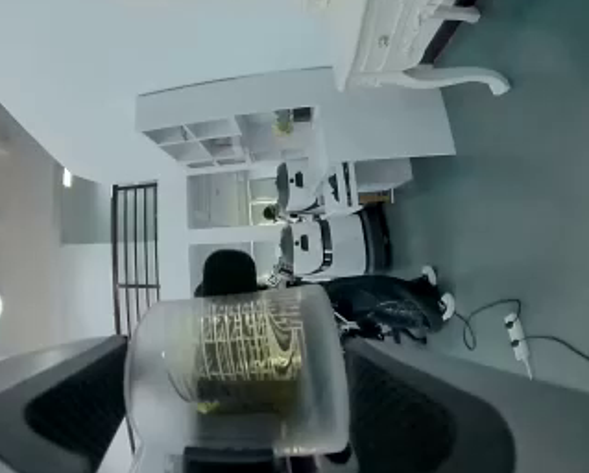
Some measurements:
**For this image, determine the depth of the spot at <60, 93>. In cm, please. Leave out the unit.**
121.0

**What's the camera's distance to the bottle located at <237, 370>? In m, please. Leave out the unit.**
0.096

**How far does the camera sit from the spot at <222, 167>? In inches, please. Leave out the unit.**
101.2

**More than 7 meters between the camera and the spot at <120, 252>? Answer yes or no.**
no

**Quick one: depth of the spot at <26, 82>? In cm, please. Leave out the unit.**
99.5

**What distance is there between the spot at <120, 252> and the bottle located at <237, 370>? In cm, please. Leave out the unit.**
450.5

